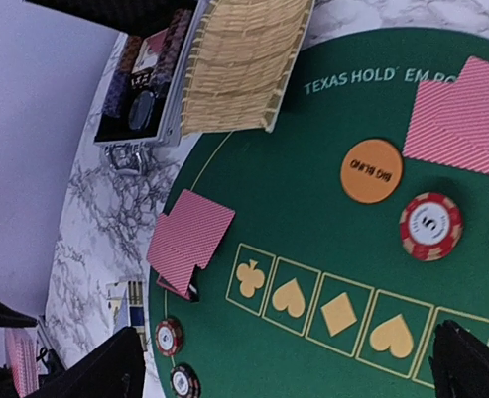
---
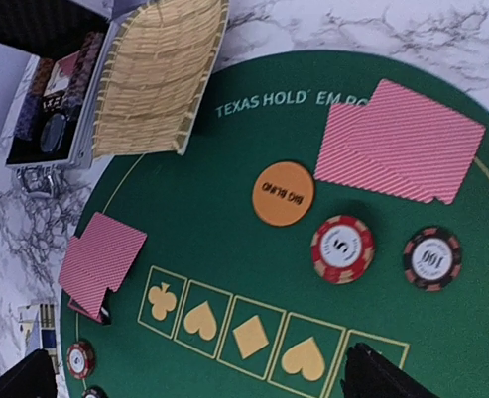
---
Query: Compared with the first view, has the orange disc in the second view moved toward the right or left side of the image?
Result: Left
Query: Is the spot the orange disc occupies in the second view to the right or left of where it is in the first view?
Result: Left
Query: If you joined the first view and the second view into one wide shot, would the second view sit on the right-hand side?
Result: Yes
